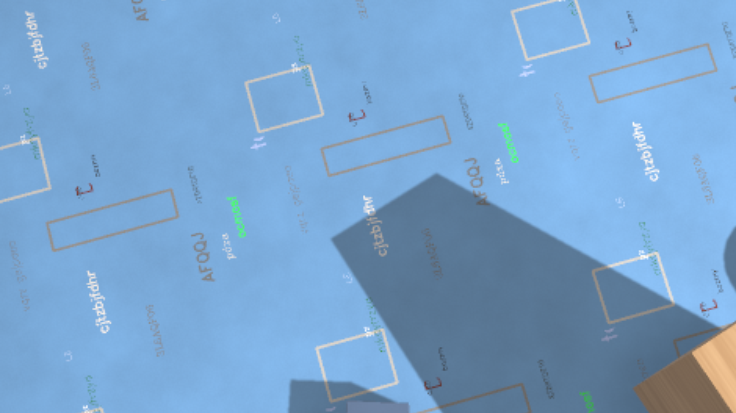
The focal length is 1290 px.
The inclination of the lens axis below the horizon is 76 degrees.
